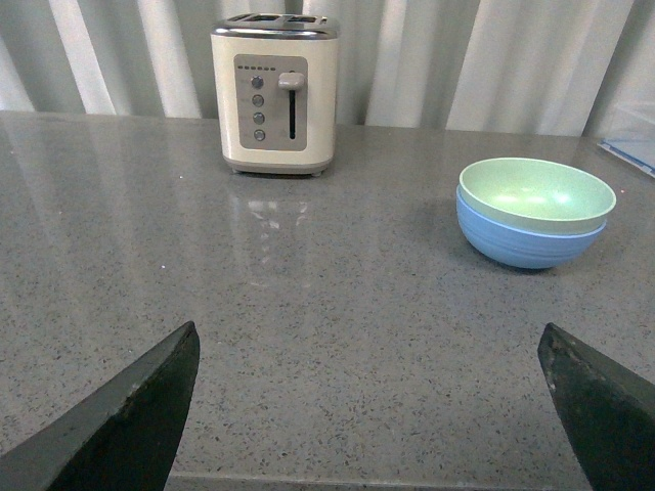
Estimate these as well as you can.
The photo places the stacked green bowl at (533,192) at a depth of 44 cm.
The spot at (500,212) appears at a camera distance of 35 cm.
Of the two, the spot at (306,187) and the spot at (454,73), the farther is the spot at (454,73).
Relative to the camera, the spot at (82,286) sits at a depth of 35 cm.
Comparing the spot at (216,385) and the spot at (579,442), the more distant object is the spot at (216,385).
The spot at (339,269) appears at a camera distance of 38 cm.
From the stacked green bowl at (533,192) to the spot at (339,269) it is 24 cm.
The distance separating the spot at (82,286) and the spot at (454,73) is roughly 69 cm.
